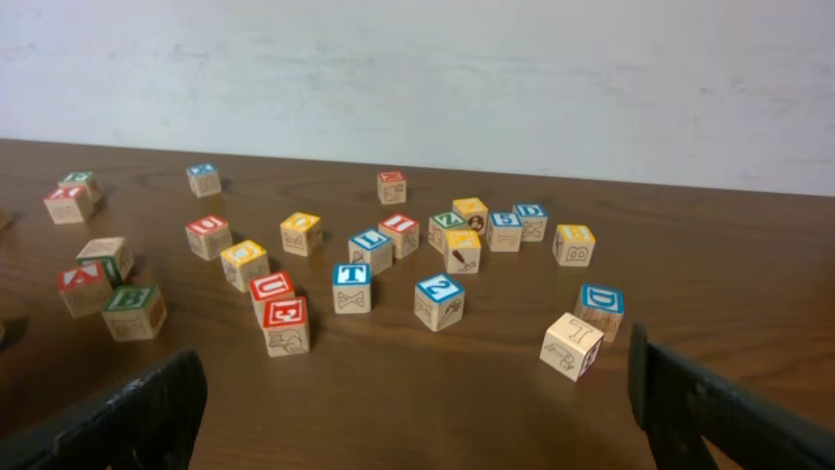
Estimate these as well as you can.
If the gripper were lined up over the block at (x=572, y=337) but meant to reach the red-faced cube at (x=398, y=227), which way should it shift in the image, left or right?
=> left
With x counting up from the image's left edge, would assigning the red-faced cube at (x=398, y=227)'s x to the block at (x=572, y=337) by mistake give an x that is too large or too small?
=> too small
